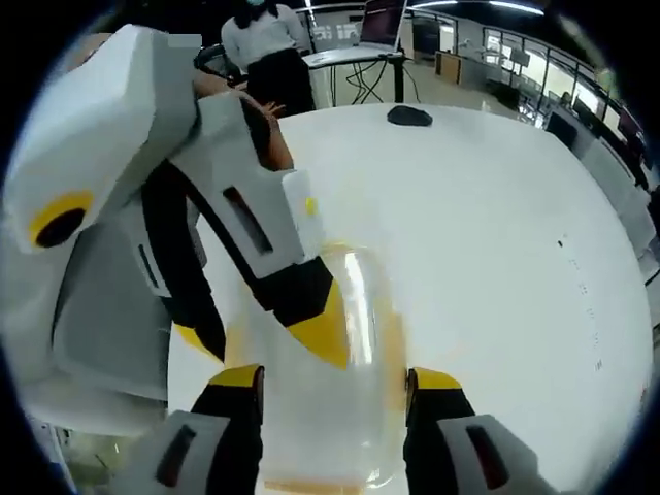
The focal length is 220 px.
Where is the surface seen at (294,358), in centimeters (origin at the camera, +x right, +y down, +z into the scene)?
(-3.5, 9.4, 19.5)

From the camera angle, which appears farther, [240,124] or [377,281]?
[377,281]

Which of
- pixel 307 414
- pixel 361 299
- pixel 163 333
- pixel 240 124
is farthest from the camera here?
pixel 163 333

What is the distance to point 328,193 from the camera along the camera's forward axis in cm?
29.7

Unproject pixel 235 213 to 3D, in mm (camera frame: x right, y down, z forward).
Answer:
(-32, -16, 66)

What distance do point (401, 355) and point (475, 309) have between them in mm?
93

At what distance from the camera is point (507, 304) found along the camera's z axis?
180 millimetres

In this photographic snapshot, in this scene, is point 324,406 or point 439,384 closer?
point 439,384

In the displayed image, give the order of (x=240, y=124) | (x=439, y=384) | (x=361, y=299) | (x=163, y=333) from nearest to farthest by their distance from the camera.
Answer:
(x=240, y=124)
(x=439, y=384)
(x=361, y=299)
(x=163, y=333)

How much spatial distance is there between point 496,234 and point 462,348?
0.16m

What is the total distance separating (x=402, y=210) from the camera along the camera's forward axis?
26.3 cm

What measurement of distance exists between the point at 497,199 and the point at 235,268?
0.39m

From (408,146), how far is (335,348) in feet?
1.22

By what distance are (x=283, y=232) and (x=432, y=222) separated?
0.23 metres

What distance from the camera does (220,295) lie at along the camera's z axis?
24.2 cm

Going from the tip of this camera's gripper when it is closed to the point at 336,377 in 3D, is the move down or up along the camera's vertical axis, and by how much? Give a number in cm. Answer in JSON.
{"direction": "down", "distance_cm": 5.1}

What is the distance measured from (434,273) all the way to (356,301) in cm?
9.0

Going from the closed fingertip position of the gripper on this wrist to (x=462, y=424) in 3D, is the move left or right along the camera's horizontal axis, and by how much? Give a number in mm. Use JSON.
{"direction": "right", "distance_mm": 31}

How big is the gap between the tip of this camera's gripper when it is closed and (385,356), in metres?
0.07

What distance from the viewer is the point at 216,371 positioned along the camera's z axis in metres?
0.20

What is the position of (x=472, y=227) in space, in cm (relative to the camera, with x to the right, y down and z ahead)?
(18.3, -4.5, 23.5)

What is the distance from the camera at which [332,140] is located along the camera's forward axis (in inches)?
14.80

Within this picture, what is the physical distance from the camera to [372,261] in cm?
23.4

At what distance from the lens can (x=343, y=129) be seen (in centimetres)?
39.6

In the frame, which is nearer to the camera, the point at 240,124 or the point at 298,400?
the point at 240,124

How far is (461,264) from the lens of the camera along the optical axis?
0.21 meters

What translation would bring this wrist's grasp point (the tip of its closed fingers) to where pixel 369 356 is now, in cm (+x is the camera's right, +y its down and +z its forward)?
(2.4, 3.2, 5.8)
